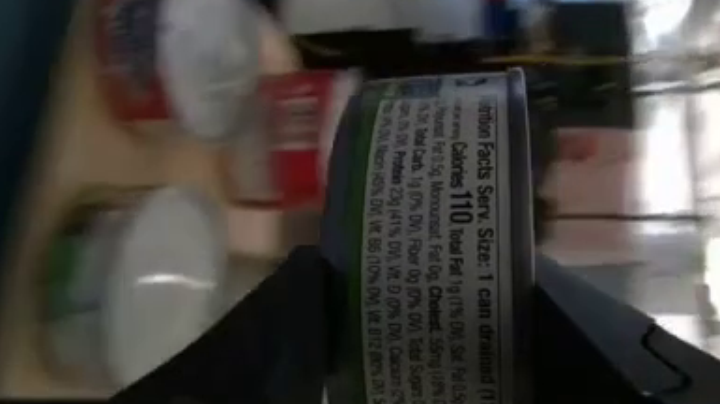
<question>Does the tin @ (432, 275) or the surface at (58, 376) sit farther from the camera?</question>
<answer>The surface at (58, 376)</answer>
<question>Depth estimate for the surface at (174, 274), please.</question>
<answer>About 24.6 cm</answer>
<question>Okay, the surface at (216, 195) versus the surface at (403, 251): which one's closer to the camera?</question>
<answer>The surface at (403, 251)</answer>
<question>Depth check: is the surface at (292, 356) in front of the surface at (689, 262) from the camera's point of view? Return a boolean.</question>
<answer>True</answer>
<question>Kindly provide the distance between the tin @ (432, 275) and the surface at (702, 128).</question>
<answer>About 343.5 cm</answer>
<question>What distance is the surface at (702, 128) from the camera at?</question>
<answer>About 304.6 cm</answer>
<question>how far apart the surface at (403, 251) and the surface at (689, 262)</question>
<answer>About 356.9 cm</answer>
